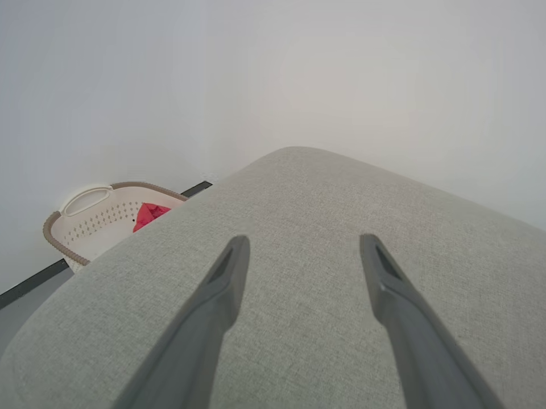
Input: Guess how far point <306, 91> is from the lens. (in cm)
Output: Around 62.6 cm.
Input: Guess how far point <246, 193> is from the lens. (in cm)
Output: Around 36.1 cm.
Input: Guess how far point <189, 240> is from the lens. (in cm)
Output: Around 29.3 cm.
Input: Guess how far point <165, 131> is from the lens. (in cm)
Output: Around 75.8 cm.
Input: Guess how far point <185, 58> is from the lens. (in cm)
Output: Around 69.8 cm.
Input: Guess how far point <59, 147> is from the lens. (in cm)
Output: Around 55.6 cm.
